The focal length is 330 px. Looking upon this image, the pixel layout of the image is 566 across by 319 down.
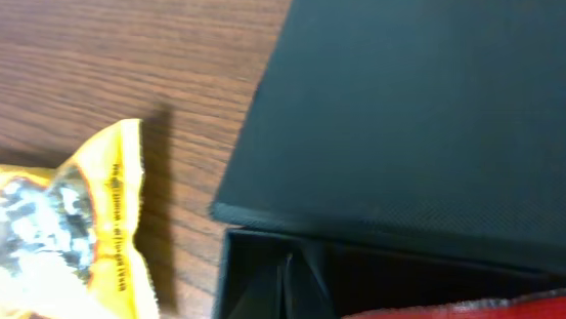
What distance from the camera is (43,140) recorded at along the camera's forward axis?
0.736ft

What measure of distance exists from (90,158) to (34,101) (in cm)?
10.7

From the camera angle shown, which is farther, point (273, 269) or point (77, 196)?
point (77, 196)

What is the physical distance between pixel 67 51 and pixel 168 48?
8.5cm

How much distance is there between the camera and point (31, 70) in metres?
0.239

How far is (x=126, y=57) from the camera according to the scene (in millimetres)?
217

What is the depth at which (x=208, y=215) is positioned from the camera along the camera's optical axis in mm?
182

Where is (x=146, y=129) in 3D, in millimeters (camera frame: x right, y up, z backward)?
(-83, 18, -202)

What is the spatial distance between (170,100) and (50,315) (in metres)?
0.130

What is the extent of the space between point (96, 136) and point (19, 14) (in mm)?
164

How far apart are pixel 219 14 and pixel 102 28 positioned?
9.0cm

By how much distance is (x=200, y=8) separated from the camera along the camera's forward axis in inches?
8.16

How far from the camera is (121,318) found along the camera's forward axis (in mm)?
163

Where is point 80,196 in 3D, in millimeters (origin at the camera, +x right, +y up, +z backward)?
(-100, -18, -163)

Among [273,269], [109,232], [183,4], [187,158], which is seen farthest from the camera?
[183,4]

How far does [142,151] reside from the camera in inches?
7.88

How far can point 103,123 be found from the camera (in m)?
0.212

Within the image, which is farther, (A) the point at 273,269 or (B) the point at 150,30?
(B) the point at 150,30

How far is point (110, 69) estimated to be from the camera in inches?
8.63

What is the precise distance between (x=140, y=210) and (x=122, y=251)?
3.4 cm

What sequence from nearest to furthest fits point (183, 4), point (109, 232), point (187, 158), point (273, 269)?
point (273, 269), point (109, 232), point (187, 158), point (183, 4)

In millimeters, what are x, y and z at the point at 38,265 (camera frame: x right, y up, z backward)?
(-122, -53, -164)
